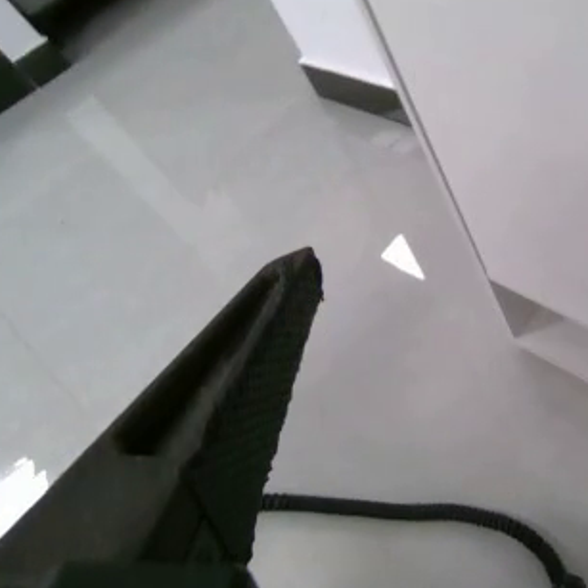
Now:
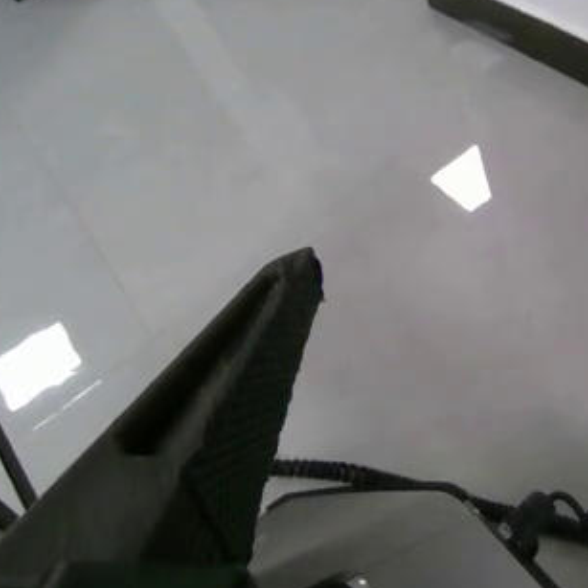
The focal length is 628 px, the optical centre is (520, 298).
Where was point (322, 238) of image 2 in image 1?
hidden
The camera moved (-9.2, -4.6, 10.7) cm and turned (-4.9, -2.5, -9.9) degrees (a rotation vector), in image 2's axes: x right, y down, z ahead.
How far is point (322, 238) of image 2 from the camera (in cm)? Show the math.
In image 1: hidden, so can't triangulate
Depth ≈ 72.3 cm
